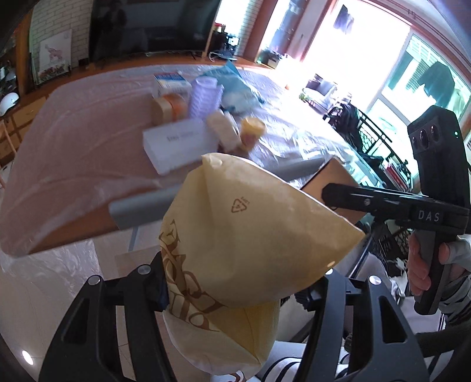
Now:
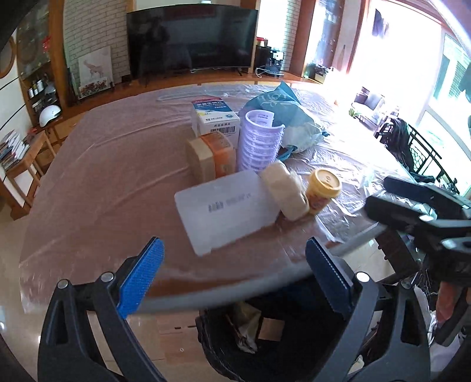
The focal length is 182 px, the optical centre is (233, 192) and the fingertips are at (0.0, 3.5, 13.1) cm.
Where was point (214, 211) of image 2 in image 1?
[172, 141]
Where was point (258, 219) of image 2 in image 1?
[203, 148]
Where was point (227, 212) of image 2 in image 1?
[181, 141]
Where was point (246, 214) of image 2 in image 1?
[195, 144]
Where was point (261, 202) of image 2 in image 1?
[206, 137]
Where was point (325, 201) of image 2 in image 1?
[254, 138]
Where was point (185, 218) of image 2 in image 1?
[151, 144]
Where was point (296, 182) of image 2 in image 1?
[230, 120]
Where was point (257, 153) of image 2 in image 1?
[203, 106]
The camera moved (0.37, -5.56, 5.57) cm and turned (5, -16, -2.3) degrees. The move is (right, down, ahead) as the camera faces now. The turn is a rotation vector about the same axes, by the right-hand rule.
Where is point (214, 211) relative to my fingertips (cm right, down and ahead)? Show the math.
Match in image 1: (172, 141)
Lens distortion: too large to triangulate
Estimated depth ≈ 14.2 cm
Right of the camera = (x − centre x) × depth / focal length = (214 − 233) × 14.2 / 182 = -1.5 cm
Down from the camera = (y − centre y) × depth / focal length = (211 − 192) × 14.2 / 182 = 1.5 cm
Offset = (right, down, depth) − fingertips = (-1.5, 1.5, 14.2) − (0.0, 3.5, 13.1) = (-1.5, -2.0, 1.1) cm
Between the fingers? no
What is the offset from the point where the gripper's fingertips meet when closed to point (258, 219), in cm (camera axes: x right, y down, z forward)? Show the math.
Match in image 1: (203, 148)
Lens distortion: small
Corrected for the turn = (203, 148) rotated by (-5, 16, 2.3) degrees = (256, 165)
Shift in y = 165 − 219 = -54 px
Pixels from centre = 165 − 192 = -27 px
Depth = (focal length × move down − pixels from centre × move ahead) / shift = (182 × (-5.56) − (-27) × 5.57) / (-54) = (-1011.92 − (-150.39)) / (-54) = -861.53 / (-54) = 16.0 cm
Right of the camera = (x − centre x) × depth / focal length = (258 − 233) × 16.0 / 182 = 2.2 cm
Down from the camera = (y − centre y) × depth / focal length = (219 − 192) × 16.0 / 182 = 2.4 cm
Offset = (right, down, depth) − fingertips = (2.2, 2.4, 16.0) − (0.0, 3.5, 13.1) = (2.2, -1.1, 2.9) cm
Between the fingers? no
